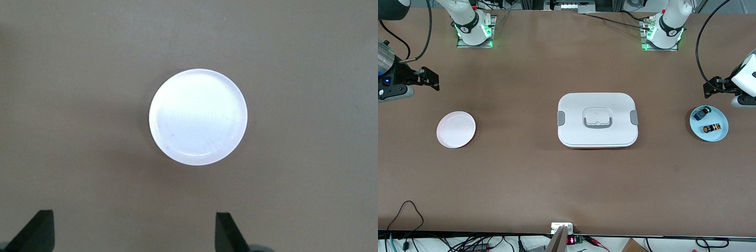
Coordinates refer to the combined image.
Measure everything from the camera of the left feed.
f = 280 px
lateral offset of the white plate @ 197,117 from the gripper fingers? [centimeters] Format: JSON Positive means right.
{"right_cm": 9.3}
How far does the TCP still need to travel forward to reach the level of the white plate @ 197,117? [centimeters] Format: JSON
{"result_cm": 36.9}
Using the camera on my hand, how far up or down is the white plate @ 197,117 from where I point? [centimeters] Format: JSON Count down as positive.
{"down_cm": -1.9}
